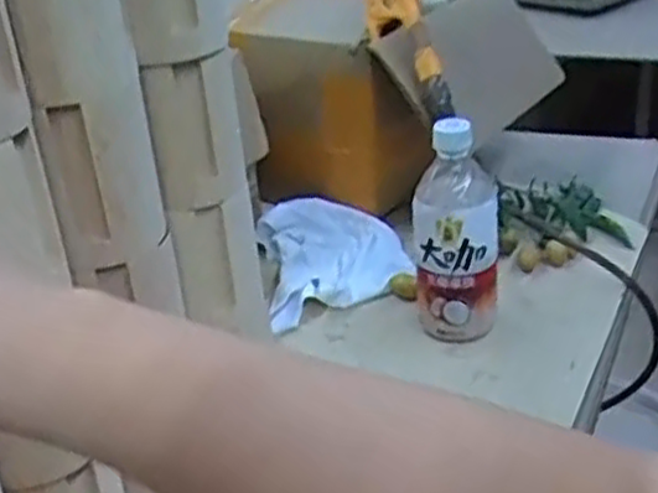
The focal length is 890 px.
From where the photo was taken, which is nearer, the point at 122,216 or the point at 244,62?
the point at 122,216

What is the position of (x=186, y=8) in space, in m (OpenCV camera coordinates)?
(-0.084, -0.141, 0.525)

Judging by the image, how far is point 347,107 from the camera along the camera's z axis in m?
0.88

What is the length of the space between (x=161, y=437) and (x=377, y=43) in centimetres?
65.6

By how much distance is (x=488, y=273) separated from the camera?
0.74 metres

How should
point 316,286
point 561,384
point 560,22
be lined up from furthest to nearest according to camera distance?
1. point 560,22
2. point 316,286
3. point 561,384

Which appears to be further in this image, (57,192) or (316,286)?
(316,286)

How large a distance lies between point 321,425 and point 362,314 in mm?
550

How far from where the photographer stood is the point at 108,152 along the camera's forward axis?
50.0cm

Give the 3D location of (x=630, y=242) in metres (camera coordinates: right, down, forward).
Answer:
(0.296, -0.004, 0.869)

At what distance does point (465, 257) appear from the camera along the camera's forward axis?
711 mm

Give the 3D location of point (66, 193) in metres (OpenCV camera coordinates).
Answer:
(-0.145, -0.029, 0.493)

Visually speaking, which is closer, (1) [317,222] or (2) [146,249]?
(2) [146,249]

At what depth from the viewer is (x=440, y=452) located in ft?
0.85

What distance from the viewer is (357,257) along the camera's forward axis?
0.87 metres

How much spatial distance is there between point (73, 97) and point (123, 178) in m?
0.06

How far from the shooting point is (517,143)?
47.17 inches

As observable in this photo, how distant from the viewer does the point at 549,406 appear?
2.270 ft

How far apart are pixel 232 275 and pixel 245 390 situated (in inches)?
14.35

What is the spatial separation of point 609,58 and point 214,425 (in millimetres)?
1574

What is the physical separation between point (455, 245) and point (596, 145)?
0.50 metres

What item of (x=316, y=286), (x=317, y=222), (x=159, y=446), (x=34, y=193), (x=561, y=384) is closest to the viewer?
(x=159, y=446)

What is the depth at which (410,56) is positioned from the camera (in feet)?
2.73
